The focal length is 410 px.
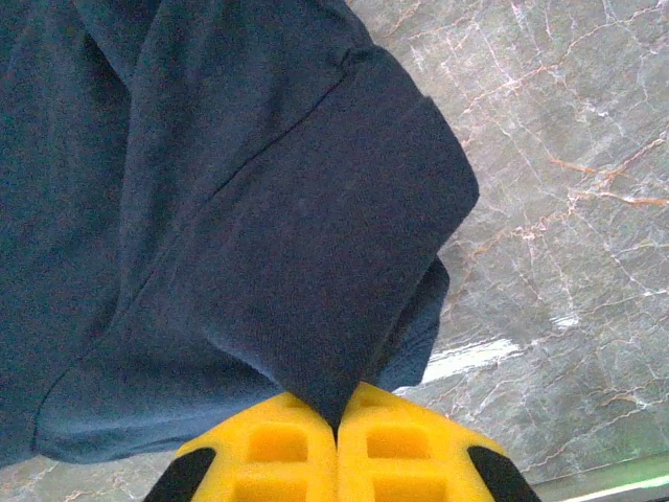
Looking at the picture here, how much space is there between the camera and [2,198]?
0.234 metres

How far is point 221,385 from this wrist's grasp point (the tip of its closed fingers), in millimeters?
120

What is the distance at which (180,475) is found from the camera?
0.057 meters

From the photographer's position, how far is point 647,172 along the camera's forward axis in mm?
183

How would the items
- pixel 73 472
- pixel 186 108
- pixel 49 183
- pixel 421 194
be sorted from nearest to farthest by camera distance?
1. pixel 421 194
2. pixel 186 108
3. pixel 49 183
4. pixel 73 472

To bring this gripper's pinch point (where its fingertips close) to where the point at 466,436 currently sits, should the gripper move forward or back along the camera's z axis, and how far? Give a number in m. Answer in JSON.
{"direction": "back", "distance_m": 0.027}

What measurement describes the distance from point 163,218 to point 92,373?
9.3cm

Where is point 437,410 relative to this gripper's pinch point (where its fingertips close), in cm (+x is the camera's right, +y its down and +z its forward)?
(5.2, 5.1, 12.2)

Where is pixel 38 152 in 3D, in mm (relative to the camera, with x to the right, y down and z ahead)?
(-170, -54, 228)

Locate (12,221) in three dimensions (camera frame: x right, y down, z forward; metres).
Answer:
(-0.190, -0.015, 0.235)

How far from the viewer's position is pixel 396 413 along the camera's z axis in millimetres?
74

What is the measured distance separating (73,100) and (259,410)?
0.218m

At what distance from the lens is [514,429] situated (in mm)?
210

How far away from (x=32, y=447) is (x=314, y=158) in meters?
0.237

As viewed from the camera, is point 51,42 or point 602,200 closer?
point 602,200

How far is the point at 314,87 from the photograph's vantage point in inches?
7.71

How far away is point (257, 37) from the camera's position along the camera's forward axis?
0.646ft

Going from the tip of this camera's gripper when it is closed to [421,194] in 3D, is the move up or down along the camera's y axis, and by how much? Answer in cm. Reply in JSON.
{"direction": "up", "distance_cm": 5.9}

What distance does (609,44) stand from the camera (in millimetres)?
179

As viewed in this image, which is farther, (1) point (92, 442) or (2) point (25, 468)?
(2) point (25, 468)

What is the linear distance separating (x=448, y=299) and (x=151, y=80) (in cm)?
18.3

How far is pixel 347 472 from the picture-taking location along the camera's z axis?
5.9 centimetres

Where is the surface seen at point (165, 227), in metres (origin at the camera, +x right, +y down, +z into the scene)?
(-0.089, -0.010, 0.209)

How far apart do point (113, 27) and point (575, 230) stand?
0.805 feet

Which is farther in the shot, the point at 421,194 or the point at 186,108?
the point at 186,108

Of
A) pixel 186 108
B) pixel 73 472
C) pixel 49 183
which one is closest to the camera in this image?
pixel 186 108

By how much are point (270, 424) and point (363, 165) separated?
13.3 cm
